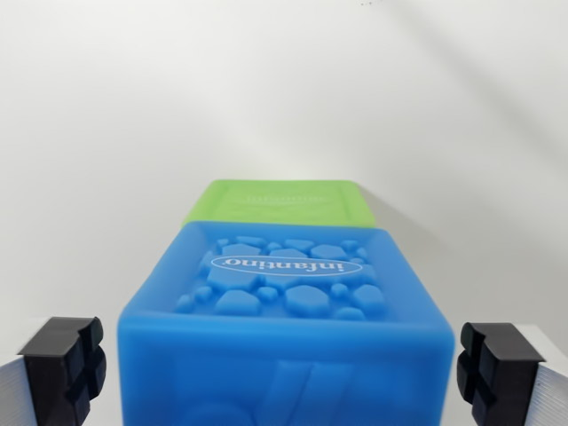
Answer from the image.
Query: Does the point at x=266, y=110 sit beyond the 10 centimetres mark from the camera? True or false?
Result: True.
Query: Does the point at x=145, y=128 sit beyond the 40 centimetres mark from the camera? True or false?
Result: False.
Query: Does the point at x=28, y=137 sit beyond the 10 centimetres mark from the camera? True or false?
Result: True.
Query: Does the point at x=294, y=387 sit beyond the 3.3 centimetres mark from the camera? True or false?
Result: True.
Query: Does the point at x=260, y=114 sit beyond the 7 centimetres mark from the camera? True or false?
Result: True.
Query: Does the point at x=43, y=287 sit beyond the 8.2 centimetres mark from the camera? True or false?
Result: True.
